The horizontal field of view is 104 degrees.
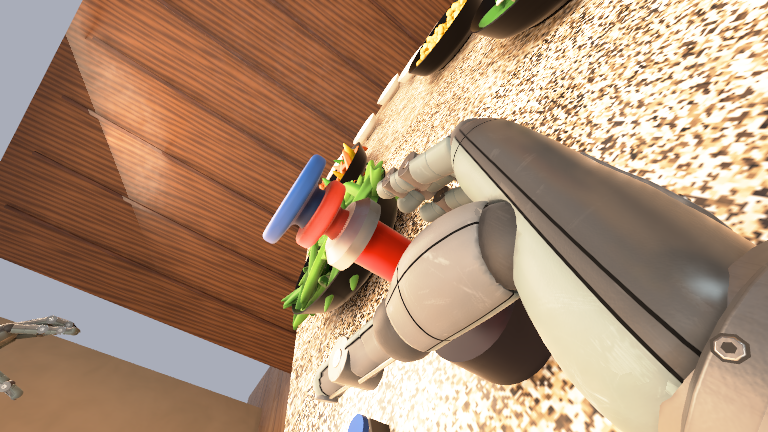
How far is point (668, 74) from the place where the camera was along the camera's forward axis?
272mm

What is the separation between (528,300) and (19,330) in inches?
41.84

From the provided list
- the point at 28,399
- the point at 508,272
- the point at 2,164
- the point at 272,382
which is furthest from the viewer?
the point at 272,382

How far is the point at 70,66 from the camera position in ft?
6.73

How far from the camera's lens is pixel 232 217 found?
2.50 meters

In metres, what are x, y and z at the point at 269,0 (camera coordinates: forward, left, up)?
(2.141, 0.801, 1.508)

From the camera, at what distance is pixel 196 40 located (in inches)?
84.52

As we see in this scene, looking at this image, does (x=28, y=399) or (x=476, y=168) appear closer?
(x=476, y=168)

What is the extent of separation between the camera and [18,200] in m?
2.19

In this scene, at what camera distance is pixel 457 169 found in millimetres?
121

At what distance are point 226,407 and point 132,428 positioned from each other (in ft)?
2.97

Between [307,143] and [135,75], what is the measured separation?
1229 mm

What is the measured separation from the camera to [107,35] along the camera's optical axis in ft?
6.71

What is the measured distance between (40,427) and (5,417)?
243 millimetres

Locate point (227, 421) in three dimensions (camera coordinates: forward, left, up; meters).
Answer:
(3.403, 1.741, -2.286)

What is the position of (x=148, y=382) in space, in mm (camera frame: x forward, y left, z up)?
(3260, 2509, -1774)

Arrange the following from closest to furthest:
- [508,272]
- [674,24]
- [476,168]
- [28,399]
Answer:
[508,272], [476,168], [674,24], [28,399]

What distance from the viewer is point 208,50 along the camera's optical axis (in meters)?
2.18

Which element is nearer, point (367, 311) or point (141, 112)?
point (367, 311)

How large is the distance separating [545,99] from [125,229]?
297.6 centimetres

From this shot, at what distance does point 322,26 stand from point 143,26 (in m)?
1.19

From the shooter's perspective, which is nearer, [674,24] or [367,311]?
[674,24]

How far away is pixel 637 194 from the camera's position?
0.07 meters
